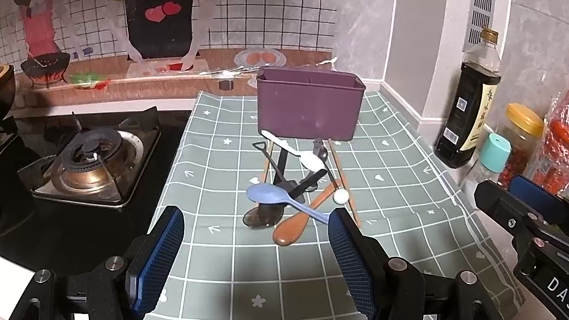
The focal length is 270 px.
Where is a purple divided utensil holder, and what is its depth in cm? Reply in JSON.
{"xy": [305, 103], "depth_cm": 44.1}
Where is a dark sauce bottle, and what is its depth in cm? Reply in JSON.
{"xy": [456, 144], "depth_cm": 37.7}
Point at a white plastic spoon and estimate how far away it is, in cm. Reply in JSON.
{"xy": [310, 161], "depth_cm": 40.7}
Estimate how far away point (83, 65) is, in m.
0.568
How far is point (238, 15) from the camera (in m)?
0.527
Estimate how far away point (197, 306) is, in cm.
21.8
